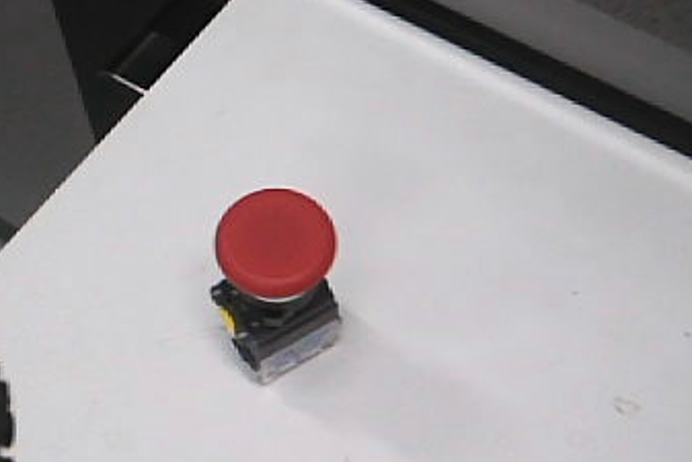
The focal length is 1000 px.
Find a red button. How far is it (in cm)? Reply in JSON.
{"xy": [274, 237], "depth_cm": 31.3}
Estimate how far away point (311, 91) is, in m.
0.44
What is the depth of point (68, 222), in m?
0.40
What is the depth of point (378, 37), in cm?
45.5
